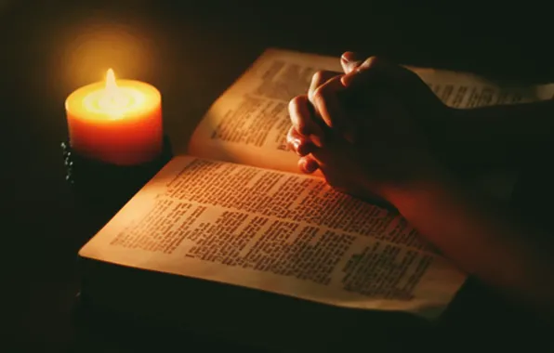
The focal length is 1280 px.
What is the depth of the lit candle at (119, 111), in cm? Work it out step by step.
Edges: (66, 117), (162, 117)
True size: about 7.2 cm
Size in the image = 162 - 66 = 96 px
Distance = focal length * true size / size in the image = 1280 * 7.2 / 96 = 96.0 cm
